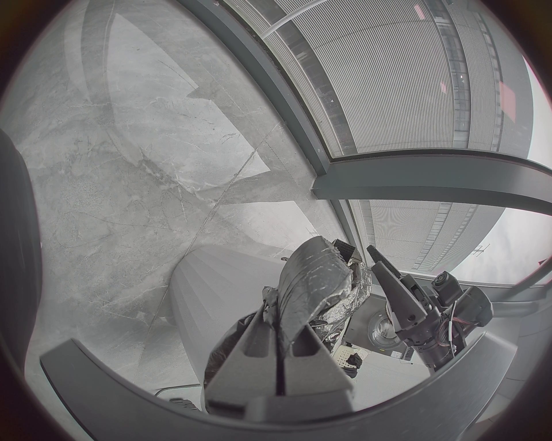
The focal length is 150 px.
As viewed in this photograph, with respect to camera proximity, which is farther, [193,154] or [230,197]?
[230,197]

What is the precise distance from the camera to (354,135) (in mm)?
448

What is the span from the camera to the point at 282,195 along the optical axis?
1.460 feet

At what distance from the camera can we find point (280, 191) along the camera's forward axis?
0.438 meters

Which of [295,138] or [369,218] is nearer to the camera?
[295,138]

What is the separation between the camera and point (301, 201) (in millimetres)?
518

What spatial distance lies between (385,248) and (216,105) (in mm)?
1380

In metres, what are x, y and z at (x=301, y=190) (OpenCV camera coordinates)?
(0.087, -0.110, 0.513)

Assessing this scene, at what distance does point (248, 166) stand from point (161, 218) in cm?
22.5

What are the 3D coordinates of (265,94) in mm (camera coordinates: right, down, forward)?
(-31, -379, 358)

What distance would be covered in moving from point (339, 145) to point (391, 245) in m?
0.943

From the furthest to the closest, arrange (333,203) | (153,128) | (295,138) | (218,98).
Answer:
(333,203)
(295,138)
(218,98)
(153,128)

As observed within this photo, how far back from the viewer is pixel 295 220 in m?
0.503

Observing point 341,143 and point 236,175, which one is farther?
point 341,143

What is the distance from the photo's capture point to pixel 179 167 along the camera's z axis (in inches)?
9.26

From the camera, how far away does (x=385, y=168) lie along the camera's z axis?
407 millimetres

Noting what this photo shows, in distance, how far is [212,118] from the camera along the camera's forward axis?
26.6 cm

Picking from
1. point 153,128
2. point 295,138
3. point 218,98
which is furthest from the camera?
point 295,138

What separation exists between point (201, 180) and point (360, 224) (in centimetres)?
97.5

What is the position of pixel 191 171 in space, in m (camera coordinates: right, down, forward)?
(-0.162, -0.095, 0.253)

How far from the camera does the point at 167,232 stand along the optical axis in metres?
0.230

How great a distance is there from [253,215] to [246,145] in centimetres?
17.7

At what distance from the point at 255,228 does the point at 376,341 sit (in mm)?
1912
